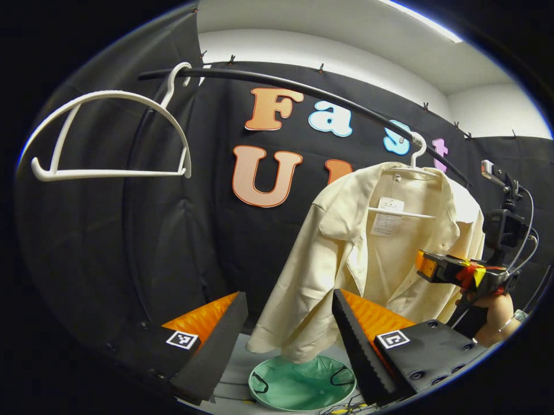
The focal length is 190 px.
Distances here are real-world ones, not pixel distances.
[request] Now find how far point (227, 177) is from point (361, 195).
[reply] 709 mm.
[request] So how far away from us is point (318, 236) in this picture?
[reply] 325 mm.
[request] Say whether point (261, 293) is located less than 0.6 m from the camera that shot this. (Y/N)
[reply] N.
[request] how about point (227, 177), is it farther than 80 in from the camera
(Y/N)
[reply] N.
